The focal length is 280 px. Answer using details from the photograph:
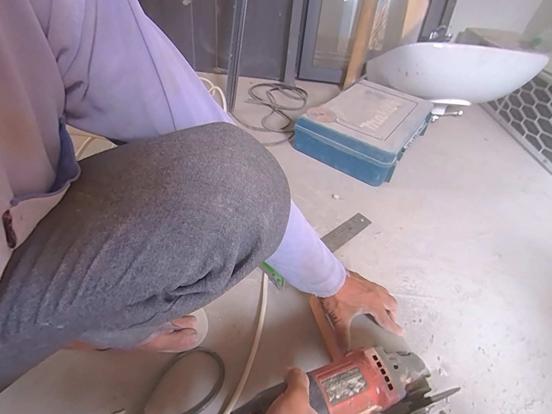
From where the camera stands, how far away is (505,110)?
3.840 ft

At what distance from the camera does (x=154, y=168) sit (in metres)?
0.19

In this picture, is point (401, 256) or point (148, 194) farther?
point (401, 256)

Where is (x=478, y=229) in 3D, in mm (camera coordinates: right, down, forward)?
(515, 58, 724)

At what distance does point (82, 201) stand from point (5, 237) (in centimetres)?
4.7

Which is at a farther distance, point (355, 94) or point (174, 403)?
point (355, 94)

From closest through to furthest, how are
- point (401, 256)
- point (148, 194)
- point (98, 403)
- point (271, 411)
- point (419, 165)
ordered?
point (148, 194) < point (271, 411) < point (98, 403) < point (401, 256) < point (419, 165)

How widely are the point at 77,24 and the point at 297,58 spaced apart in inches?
45.47

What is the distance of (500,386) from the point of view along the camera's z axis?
0.46 meters

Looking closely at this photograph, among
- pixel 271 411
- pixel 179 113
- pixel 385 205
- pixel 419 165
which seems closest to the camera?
pixel 179 113

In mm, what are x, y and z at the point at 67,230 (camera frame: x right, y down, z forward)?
(-149, 17, 204)

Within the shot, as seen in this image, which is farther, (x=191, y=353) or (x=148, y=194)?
(x=191, y=353)

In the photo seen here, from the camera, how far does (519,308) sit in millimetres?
566

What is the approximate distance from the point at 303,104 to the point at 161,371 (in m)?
1.00

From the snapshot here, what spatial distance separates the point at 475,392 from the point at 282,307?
333mm

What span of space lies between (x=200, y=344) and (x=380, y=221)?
0.49 meters

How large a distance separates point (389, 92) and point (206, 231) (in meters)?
1.02

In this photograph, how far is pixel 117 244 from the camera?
194 mm

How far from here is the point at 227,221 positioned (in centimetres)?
17.9

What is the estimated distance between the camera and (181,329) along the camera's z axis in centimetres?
46.4

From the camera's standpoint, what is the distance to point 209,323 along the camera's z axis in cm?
49.6

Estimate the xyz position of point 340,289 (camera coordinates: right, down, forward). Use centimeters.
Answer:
(9.4, 12.1, 41.6)

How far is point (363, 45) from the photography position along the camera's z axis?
1.09m
